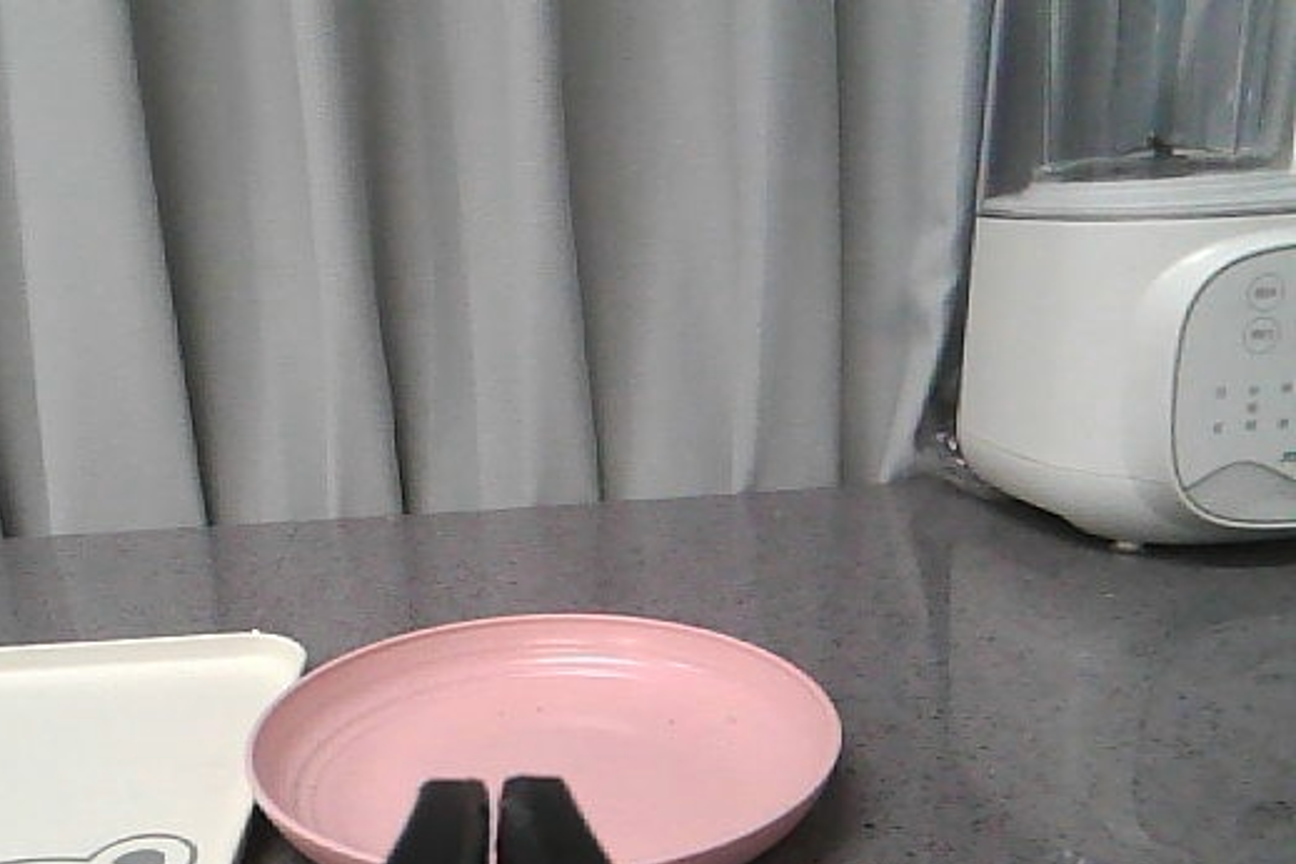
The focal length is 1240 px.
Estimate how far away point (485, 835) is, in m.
0.103
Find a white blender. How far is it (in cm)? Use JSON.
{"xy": [1127, 400], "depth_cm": 58.9}
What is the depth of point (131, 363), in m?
0.762
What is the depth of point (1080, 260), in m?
0.602
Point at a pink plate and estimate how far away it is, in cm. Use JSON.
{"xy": [692, 742], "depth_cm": 44.3}
